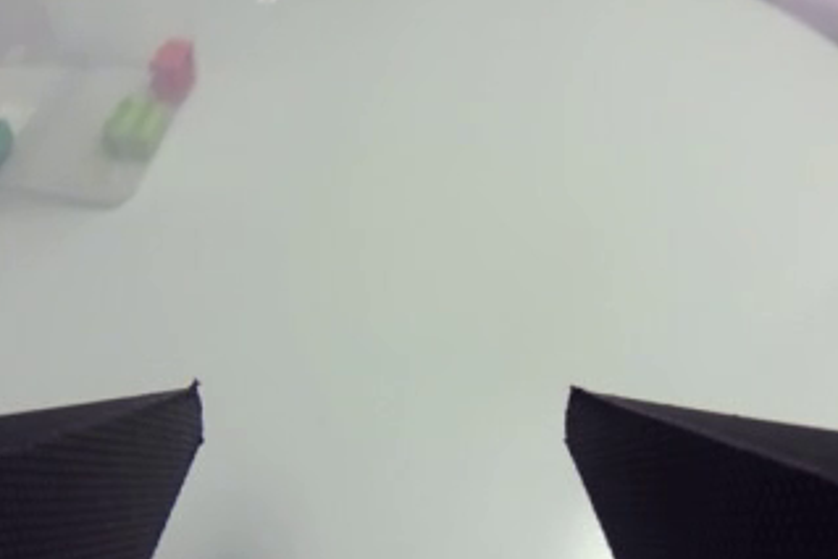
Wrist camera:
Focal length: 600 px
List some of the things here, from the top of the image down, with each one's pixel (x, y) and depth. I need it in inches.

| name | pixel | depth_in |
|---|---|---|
| pink cube | [172, 69] | 14.0 |
| green cube | [135, 129] | 13.3 |

